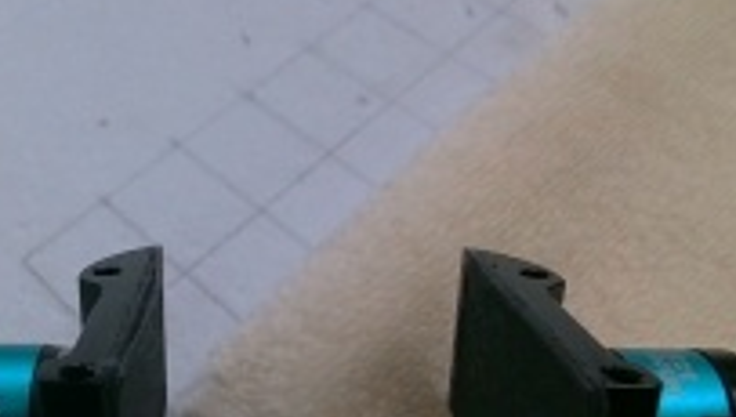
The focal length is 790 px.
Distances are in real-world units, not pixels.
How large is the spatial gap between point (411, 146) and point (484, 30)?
4.0cm

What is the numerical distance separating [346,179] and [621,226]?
0.05m

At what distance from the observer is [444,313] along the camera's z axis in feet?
0.39

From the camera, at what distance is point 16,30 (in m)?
0.18

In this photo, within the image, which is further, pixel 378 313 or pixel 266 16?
pixel 266 16

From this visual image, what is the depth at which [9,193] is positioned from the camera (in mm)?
147

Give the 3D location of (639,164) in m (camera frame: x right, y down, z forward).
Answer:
(0.050, -0.008, 0.159)

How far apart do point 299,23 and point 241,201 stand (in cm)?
5.3

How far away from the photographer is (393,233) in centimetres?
13.0

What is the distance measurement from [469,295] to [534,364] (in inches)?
0.78

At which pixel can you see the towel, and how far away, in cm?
[719,150], 16.9 cm

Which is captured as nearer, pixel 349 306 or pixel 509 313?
pixel 509 313

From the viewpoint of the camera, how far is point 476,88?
17.6 centimetres

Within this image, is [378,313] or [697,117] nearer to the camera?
[378,313]

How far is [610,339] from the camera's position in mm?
126

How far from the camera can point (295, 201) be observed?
6.04 inches

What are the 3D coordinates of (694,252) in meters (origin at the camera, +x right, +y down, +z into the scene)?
(0.054, 0.008, 0.144)

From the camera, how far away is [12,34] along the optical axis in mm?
175
